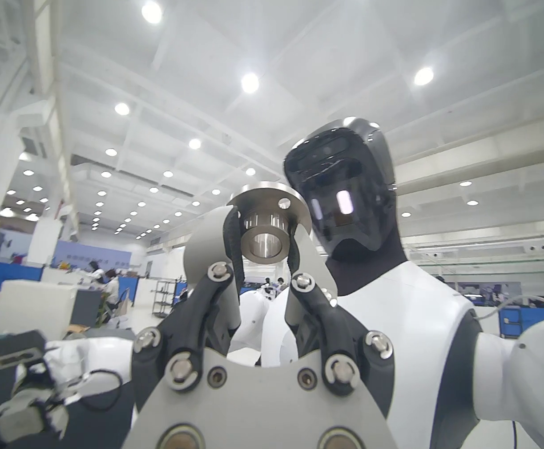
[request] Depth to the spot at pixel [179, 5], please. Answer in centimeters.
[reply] 323.8
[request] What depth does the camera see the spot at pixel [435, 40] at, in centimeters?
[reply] 314.9
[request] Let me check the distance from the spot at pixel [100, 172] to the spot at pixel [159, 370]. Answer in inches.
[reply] 343.5
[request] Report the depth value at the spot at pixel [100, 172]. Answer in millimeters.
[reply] 6535
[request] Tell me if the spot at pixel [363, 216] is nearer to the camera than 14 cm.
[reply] Nope
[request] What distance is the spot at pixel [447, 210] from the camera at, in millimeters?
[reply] 6072
